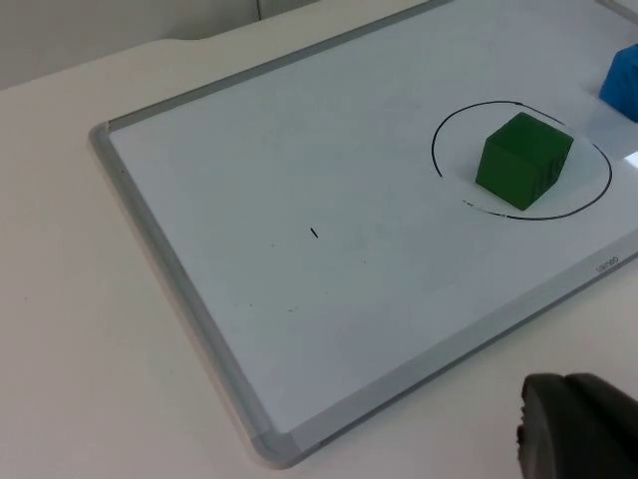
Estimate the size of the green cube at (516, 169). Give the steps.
Actual size ~ 6.8 cm
Edge pixels: (502, 199), (540, 122)
Size in pixels = sqrt((540 - 502)**2 + (199 - 122)**2) = 86 px
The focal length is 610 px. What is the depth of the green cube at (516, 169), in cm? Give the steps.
Depth = focal length * actual size / size in pixels = 610 * 6.8 / 86 = 48.2 cm
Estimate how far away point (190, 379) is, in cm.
42.6
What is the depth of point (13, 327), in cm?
46.1
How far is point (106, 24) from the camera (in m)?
0.667
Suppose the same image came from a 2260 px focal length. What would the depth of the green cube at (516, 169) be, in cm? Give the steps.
Depth = focal length * actual size / size in pixels = 2260 * 6.8 / 86 = 178.7 cm
